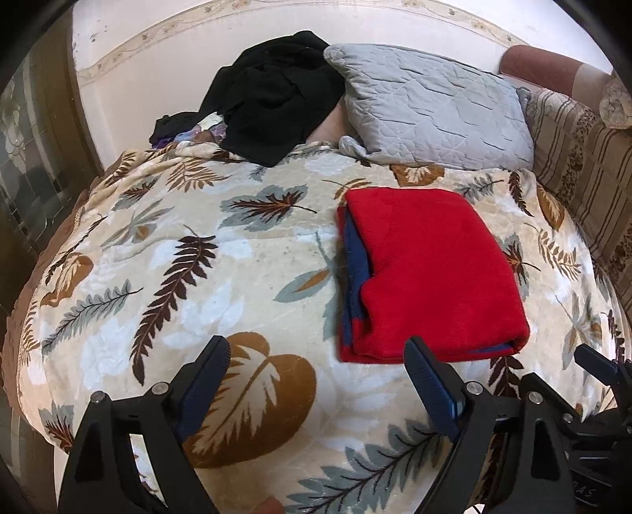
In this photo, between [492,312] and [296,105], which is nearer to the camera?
[492,312]

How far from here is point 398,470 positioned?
5.52 inches

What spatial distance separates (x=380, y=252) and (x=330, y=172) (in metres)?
0.281

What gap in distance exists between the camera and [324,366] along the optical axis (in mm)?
207

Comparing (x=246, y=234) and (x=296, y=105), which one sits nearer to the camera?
(x=246, y=234)

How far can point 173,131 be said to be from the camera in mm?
630

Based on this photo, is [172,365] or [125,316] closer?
[172,365]

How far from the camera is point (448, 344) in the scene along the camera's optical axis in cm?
18.2

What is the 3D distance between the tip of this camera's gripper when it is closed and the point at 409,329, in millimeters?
98

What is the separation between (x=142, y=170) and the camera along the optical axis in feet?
1.602

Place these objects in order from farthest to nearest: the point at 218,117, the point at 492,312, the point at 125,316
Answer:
the point at 218,117, the point at 125,316, the point at 492,312

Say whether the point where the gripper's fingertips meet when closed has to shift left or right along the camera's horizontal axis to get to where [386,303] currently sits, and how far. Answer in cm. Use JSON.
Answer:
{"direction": "right", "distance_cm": 6.1}

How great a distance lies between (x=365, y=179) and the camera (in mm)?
436

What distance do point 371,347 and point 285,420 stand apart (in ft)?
0.307

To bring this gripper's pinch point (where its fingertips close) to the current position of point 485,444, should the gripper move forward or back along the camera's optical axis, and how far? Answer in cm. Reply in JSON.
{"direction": "back", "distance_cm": 8.8}

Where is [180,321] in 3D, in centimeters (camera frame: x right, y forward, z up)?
(-14.9, 23.4, -5.3)

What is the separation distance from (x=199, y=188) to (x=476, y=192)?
1.823 feet

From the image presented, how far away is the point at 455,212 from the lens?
0.936 feet

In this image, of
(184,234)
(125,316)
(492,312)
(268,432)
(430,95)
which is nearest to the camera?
(268,432)

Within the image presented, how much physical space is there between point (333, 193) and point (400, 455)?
15.24 inches

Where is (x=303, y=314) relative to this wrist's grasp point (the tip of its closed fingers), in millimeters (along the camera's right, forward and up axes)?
(-12, 117, -8)

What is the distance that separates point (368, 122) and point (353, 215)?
11.63 inches

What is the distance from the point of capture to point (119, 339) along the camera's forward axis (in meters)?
0.208

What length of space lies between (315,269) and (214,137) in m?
0.508

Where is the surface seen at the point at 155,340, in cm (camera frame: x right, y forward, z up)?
(-17.2, 21.3, -7.3)

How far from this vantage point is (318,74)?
476mm

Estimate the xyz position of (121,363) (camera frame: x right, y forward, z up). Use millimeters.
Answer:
(-212, 187, -99)
